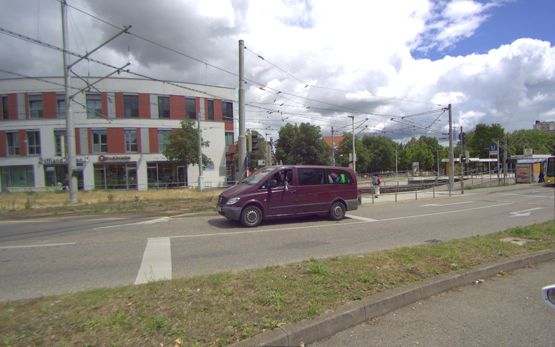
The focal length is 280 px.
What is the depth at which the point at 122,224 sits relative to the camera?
28.7 ft

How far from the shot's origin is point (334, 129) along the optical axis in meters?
34.8

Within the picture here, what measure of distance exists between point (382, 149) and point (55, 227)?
49.7 metres

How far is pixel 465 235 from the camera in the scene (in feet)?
22.5

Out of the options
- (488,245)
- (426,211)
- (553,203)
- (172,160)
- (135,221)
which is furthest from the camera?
(172,160)

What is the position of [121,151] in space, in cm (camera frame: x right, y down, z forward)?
(-1867, -273, 3361)

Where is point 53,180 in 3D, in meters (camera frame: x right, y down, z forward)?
(-25.86, 0.58, 32.61)

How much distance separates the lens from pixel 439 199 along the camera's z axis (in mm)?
16756

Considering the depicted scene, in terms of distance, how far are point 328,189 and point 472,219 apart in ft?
17.3

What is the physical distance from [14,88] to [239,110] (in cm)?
3535

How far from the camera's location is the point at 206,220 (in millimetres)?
9502

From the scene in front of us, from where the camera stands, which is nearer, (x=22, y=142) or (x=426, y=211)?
(x=426, y=211)

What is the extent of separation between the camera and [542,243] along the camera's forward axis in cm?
592

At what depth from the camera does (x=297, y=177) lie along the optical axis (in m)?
9.71

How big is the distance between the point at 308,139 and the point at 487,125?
6380 centimetres

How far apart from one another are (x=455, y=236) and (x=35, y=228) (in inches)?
453

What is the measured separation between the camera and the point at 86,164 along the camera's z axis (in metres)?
32.9

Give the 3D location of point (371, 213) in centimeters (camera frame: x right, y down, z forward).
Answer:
(364, 145, 1131)

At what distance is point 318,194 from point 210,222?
3.63m

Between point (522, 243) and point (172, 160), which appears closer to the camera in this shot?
point (522, 243)

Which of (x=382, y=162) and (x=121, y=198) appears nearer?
(x=121, y=198)

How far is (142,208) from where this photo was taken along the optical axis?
12.7 metres

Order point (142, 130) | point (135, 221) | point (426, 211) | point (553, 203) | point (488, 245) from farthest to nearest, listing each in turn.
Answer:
point (142, 130) → point (553, 203) → point (426, 211) → point (135, 221) → point (488, 245)
